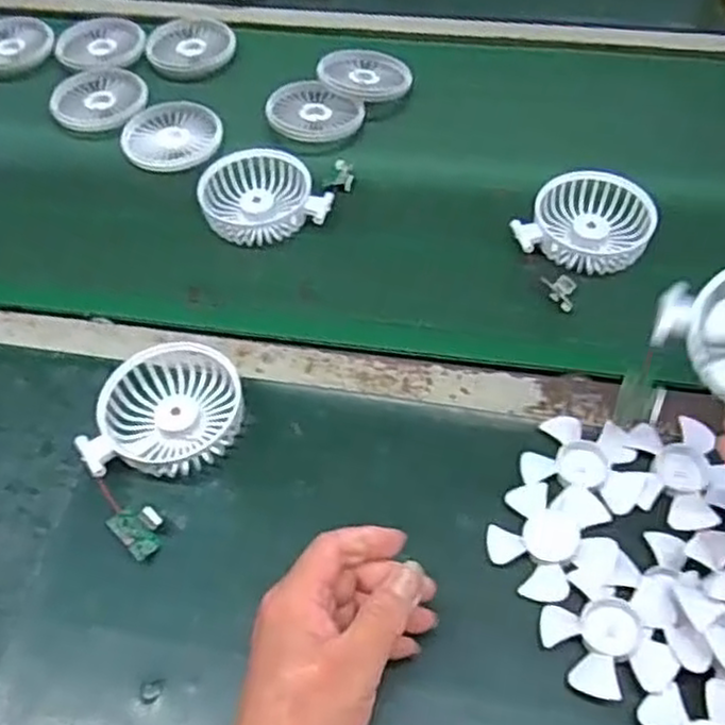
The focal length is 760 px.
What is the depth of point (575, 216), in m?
0.583
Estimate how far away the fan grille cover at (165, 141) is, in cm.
69.2
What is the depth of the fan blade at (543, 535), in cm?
45.2
